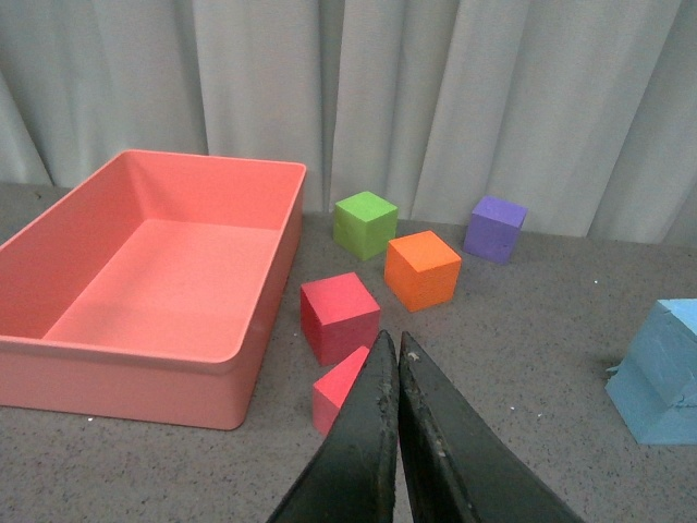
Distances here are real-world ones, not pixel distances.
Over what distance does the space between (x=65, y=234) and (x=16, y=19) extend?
13.52 inches

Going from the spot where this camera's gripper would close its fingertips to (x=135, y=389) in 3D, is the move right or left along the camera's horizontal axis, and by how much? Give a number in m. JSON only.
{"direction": "left", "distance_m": 0.170}

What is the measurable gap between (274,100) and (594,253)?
0.491 m

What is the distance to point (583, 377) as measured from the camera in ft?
1.413

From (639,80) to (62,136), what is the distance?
31.29 inches

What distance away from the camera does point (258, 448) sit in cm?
35.2

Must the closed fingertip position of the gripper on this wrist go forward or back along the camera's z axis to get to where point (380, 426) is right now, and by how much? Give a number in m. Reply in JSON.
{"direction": "back", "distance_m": 0.033}

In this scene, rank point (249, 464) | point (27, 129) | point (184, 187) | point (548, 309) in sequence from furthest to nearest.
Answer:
point (27, 129) → point (184, 187) → point (548, 309) → point (249, 464)

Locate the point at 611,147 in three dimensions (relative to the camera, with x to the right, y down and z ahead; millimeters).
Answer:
(343, -157, 560)

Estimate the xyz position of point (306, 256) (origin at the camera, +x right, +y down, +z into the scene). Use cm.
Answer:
(-5.4, -1.5, 57.0)

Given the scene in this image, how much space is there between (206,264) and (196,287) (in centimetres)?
4.5

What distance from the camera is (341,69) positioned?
20.77 inches

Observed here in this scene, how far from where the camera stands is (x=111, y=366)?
0.306m

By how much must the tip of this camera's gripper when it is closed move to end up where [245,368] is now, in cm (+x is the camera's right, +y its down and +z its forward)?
(-9.0, 6.0, 23.6)

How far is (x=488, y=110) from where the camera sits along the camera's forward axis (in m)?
0.542

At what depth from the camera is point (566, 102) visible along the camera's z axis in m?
0.534

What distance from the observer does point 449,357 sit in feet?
1.448

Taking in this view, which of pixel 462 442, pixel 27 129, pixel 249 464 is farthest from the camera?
pixel 27 129

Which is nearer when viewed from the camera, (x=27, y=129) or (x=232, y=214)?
(x=232, y=214)

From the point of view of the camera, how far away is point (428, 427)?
0.232 ft

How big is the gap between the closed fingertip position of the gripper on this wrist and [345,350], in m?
0.324

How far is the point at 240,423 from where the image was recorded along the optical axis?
360 millimetres

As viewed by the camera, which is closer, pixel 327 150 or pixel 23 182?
pixel 327 150

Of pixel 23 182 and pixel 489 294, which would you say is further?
pixel 23 182

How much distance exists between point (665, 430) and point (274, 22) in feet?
1.903

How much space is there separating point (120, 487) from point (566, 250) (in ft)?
1.957

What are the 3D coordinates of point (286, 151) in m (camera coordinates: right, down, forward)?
(-0.086, -0.164, 0.614)
